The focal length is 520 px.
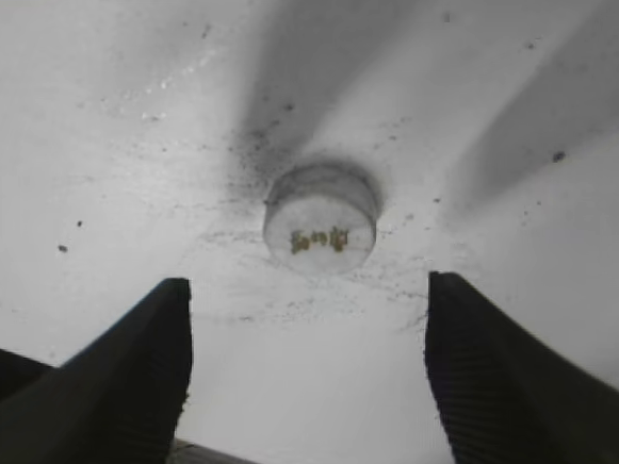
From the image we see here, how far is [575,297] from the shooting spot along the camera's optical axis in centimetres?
15.4

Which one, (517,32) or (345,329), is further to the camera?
(345,329)

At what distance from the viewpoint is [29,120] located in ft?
0.425

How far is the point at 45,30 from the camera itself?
0.113 m

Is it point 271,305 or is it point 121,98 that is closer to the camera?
point 121,98

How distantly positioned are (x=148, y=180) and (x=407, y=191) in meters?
0.068

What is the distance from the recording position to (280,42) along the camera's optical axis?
109mm

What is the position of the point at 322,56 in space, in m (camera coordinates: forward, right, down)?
(0.111, 0.003, -0.038)

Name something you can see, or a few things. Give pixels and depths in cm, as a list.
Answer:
- small white cap (322, 217): 12.7 cm

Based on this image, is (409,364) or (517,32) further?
(409,364)

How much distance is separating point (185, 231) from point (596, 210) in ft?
0.359

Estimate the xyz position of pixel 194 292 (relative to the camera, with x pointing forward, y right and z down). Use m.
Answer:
(0.168, -0.037, 0.019)

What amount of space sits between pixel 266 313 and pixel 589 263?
9.7cm

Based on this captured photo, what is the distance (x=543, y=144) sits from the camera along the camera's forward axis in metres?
0.120

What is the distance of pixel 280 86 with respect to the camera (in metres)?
0.117

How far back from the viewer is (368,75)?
113 millimetres

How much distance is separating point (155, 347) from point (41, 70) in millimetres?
71

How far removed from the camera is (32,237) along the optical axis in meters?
0.158
